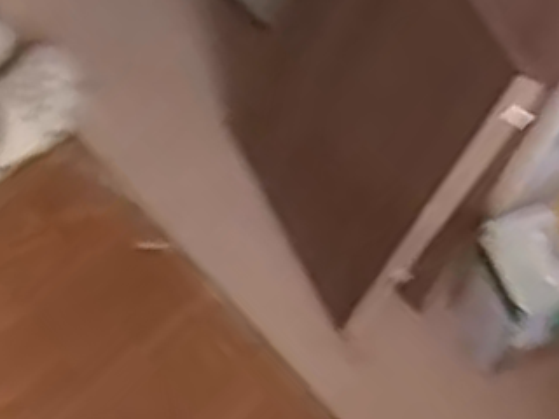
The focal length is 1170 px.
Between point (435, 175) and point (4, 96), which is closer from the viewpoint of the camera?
point (435, 175)

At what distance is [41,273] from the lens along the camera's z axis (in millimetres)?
1510

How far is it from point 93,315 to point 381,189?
1.334 feet

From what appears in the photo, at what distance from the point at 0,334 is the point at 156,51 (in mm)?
449

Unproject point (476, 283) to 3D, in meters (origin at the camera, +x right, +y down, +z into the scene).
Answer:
(0.231, 0.089, 1.412)

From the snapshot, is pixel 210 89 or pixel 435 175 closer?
pixel 435 175

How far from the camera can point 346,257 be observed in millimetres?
1448

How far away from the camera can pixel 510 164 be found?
1271 mm

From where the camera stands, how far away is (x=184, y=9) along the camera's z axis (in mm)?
1648

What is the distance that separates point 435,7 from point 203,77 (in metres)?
0.47

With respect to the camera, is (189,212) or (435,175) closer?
(435,175)

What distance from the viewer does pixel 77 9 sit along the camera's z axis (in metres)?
1.67

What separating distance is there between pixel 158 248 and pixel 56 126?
216mm

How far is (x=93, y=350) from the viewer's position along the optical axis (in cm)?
148.0

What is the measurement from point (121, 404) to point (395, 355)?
34.5 cm

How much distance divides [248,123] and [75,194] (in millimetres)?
255

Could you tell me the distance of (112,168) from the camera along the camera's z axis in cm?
155.0

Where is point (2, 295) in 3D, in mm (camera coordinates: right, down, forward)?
(-360, 111, 1499)

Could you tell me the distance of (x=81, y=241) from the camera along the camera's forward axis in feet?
5.01

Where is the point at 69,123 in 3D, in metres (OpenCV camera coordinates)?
(-0.280, -0.116, 1.557)

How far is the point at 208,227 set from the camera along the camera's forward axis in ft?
4.97
